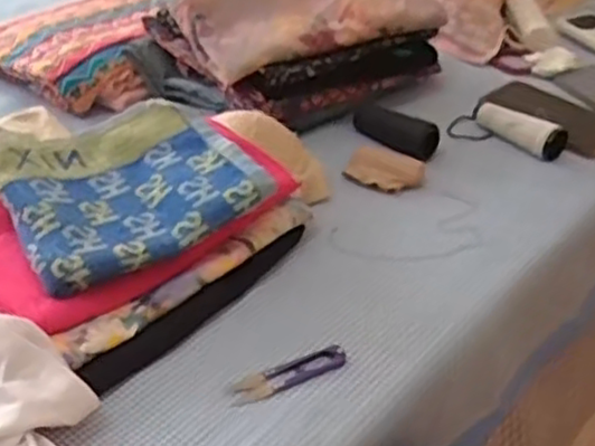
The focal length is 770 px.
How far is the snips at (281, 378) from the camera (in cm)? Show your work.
Edges: (233, 397), (345, 353)
Real size: about 9.5 cm
Size in pixels = sqrt((345 - 233)^2 + (397 - 353)^2) = 120 px
Depth = focal length * real size / size in pixels = 770 * 9.5 / 120 = 61.0 cm
